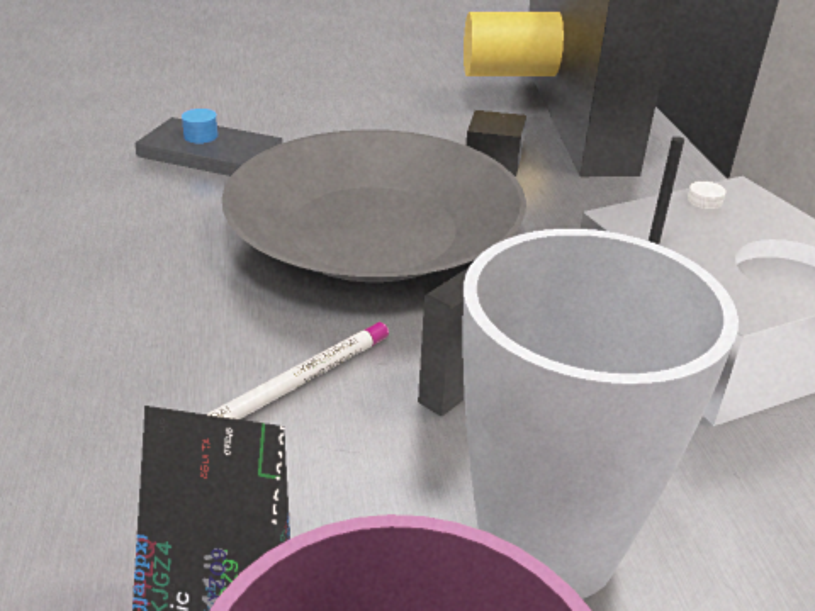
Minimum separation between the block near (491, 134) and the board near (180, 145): 4.5 inches
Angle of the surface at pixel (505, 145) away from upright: 1 degree
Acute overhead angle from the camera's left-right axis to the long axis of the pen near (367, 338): 44 degrees
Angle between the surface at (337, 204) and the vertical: 90 degrees
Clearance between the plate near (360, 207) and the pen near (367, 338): 0.8 inches
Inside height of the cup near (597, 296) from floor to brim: 4.0 inches
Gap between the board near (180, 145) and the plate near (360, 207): 0.8 inches
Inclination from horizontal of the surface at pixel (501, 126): 1 degree
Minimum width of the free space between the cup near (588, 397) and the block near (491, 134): 9.8 inches
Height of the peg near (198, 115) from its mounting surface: 0.5 inches
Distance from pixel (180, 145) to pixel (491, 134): 7.5 inches
